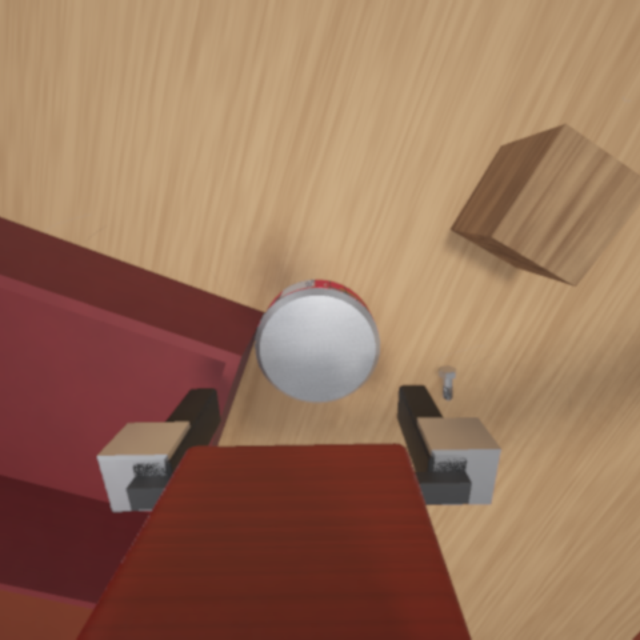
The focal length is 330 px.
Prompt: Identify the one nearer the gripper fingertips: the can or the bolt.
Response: The can.

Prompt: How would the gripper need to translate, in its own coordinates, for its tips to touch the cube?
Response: 12.4 cm to the right, 9.1 cm up, 4.1 cm forward.

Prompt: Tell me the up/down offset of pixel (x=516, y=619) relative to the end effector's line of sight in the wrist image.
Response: 35.2 cm down.

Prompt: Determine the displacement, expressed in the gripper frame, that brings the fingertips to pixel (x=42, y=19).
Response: 15.2 cm to the left, 19.1 cm up, 9.4 cm forward.

